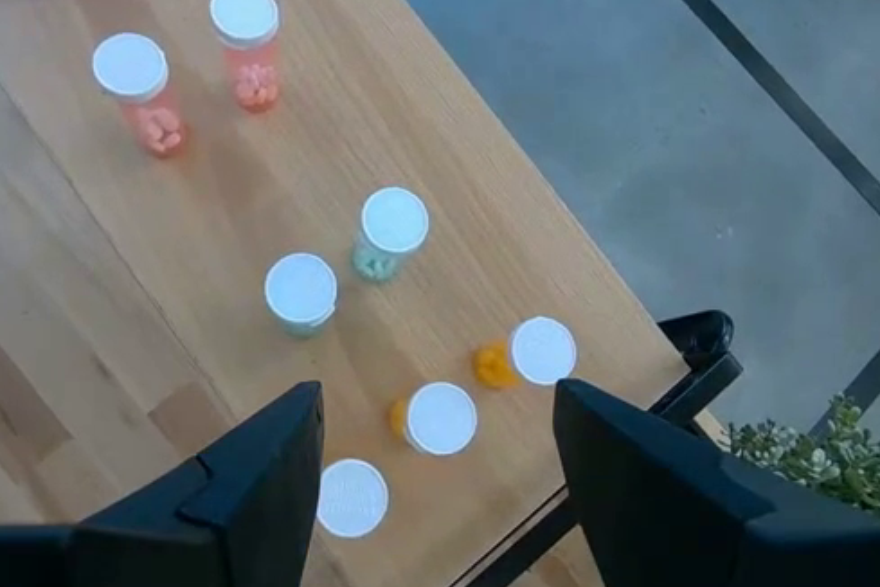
[request] After swapping the positions of the white cap seen at [355, 492] and the bottle seen at [132, 69] in an editor, which side of the white cap seen at [355, 492] is the bottle seen at [132, 69] on, left or right?
[reply] Right
[request] To swap the white cap seen at [355, 492] and the bottle seen at [132, 69], which way should someone at the camera slide the bottle seen at [132, 69], right or left?
[reply] Right
